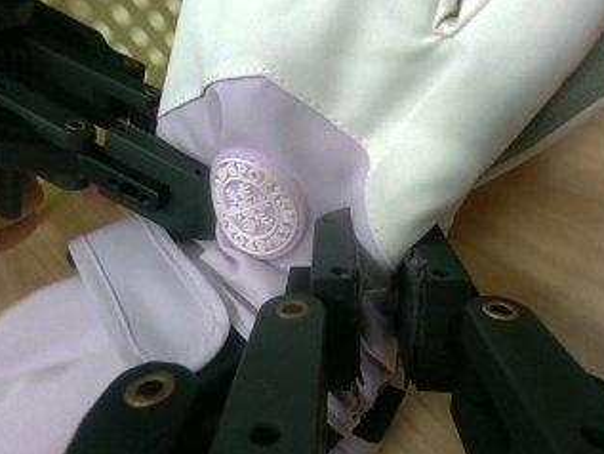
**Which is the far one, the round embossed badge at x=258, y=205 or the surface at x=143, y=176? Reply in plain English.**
Between the round embossed badge at x=258, y=205 and the surface at x=143, y=176, the object deeper in the scene is the surface at x=143, y=176.

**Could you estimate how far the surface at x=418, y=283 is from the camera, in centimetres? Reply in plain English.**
The camera is separated from the surface at x=418, y=283 by 7.6 centimetres.

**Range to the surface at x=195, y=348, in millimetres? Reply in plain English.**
The distance between the lens and the surface at x=195, y=348 is 86 millimetres.

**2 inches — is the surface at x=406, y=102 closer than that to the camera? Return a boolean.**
False

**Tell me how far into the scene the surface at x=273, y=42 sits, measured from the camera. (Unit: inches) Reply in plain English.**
Measured from the camera, the surface at x=273, y=42 is 3.2 inches away.

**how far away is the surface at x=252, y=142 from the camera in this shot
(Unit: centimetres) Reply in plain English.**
Measured from the camera, the surface at x=252, y=142 is 9.0 centimetres away.

